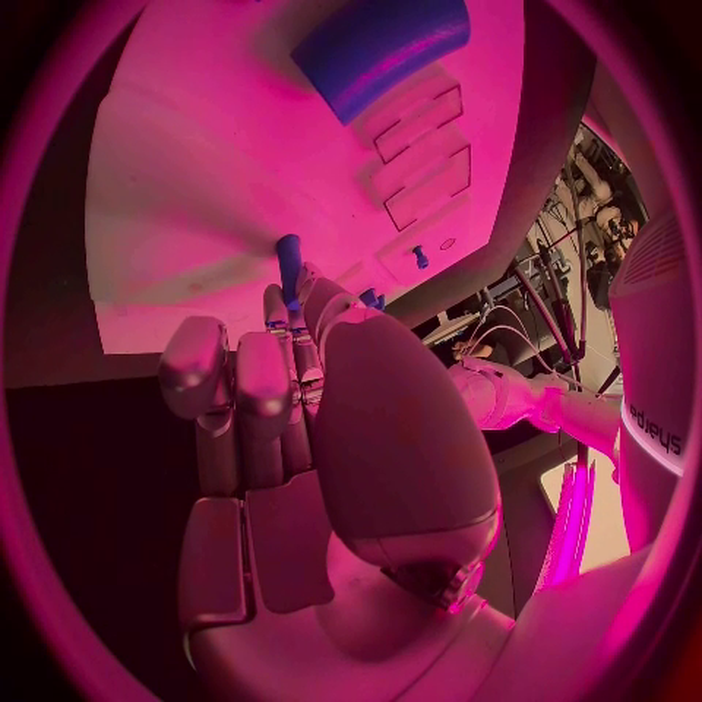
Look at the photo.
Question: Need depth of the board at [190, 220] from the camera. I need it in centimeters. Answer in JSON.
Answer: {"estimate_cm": 8}

